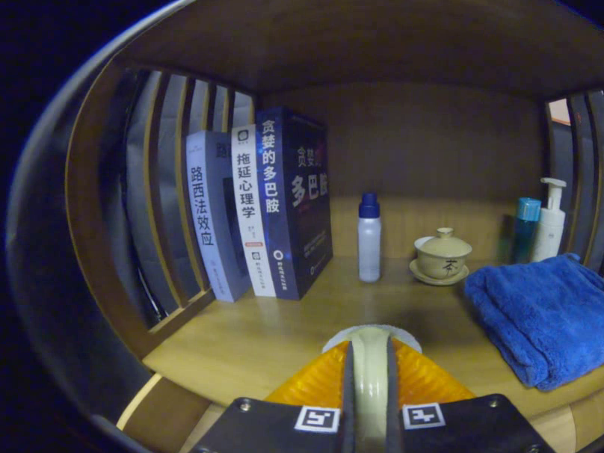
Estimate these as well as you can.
The wooden countertop near x=245, y=336 and the folded blue towel near x=548, y=314: which is further from the camera?

wooden countertop

Give the 3D distance separating the folded blue towel near x=548, y=314 and the saucer near x=439, y=282. Use cm. A rough figure will do. Just the number.

17

The pump bottle near x=549, y=220 is how far from the camera (cm)? A rough figure will do. Just the number.

21

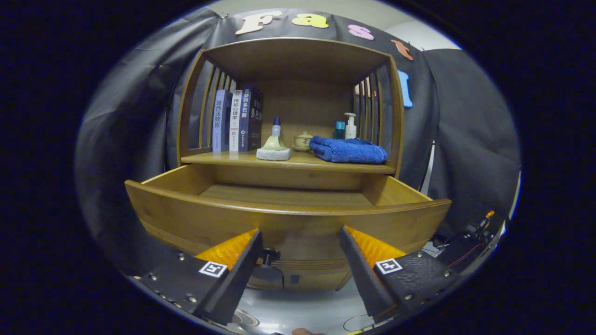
The cup near x=303, y=141 and the cabinet near x=291, y=107: which is further from the camera?

cabinet

Give the 3D distance separating the cup near x=303, y=141 and the drawer near x=284, y=218. Use cm. A rough figure will do. Just the number.

42

The blue towel near x=348, y=150 is how far from the camera (cm)? A rough figure will do. Just the number.

33

